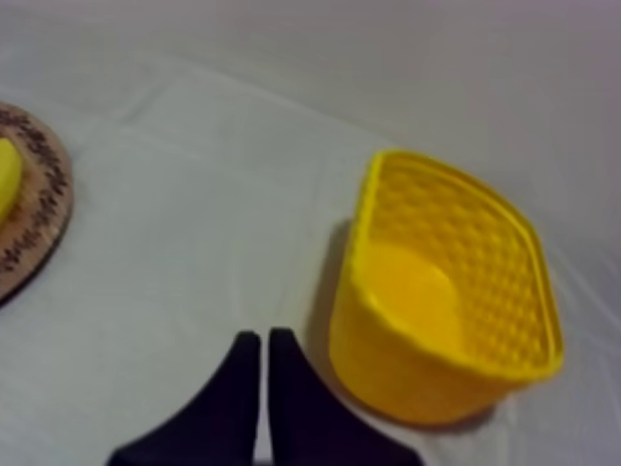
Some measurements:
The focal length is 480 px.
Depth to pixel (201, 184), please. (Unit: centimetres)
46.9 centimeters.
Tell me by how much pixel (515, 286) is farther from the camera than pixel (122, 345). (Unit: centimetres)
8.8 centimeters.
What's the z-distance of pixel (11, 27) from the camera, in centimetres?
56.3 centimeters.
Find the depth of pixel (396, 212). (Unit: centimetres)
46.7 centimeters.
